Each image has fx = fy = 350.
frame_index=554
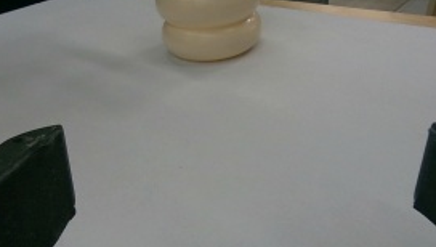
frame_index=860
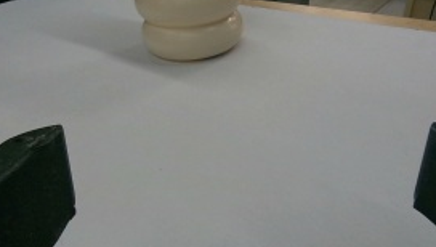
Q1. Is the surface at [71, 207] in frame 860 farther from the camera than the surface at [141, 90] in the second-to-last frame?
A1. no

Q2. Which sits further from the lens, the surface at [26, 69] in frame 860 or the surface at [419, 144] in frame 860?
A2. the surface at [26, 69] in frame 860

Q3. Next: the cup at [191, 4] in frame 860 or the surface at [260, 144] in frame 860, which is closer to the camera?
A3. the surface at [260, 144] in frame 860

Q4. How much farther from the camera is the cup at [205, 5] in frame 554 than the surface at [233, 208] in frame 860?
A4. 13.4 centimetres

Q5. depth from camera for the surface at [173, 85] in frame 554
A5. 31.1 centimetres

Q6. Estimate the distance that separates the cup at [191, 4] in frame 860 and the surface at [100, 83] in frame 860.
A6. 10.7 centimetres

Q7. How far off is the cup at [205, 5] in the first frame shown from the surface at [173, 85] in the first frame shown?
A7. 7.5 centimetres

